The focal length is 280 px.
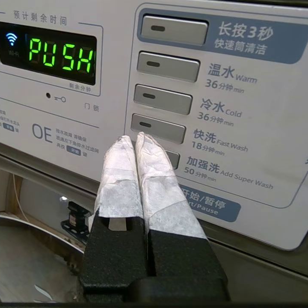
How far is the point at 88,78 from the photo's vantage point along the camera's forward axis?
160 mm

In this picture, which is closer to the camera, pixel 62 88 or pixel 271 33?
pixel 271 33

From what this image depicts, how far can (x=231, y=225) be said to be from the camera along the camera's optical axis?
6.67 inches

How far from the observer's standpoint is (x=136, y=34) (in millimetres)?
140

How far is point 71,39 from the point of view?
153 millimetres

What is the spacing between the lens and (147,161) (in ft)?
0.369

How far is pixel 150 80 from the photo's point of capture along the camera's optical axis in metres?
0.147

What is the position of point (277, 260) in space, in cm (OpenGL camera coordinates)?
(7.0, -6.1, -17.0)

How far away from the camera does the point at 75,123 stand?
174 mm

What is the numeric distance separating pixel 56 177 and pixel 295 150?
0.154 m

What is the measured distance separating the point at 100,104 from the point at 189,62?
5.7 centimetres

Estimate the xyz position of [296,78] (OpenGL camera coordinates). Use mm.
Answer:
(60, 32, -127)

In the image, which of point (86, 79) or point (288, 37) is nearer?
point (288, 37)

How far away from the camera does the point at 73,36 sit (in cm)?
15.2

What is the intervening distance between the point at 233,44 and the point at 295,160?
6.2 centimetres

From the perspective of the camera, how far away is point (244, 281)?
0.185 m

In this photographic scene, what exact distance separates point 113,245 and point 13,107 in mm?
153

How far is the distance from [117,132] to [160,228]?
0.092 m

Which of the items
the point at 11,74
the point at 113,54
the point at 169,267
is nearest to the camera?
the point at 169,267

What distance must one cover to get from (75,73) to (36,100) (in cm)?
3.7

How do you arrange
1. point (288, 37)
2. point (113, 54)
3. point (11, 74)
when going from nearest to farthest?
1. point (288, 37)
2. point (113, 54)
3. point (11, 74)

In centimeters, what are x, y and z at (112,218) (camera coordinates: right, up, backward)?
(-1.4, -2.1, -8.8)

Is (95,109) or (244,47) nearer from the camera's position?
(244,47)
